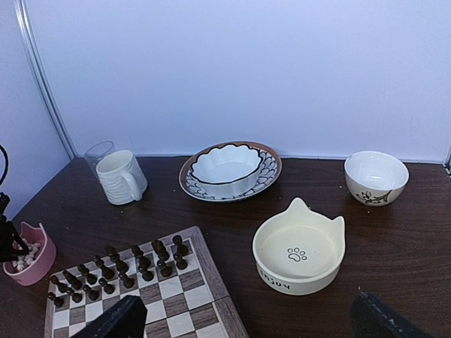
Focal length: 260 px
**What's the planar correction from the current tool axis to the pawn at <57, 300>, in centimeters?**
Left by 28.3 cm, then down by 19.7 cm

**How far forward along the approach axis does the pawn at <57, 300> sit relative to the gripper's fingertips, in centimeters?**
Approx. 11.9 cm

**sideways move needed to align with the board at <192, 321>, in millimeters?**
Left by 64 mm

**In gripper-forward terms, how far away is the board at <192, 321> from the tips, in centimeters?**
Approx. 11.4 cm

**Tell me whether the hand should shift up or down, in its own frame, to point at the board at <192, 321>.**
Down

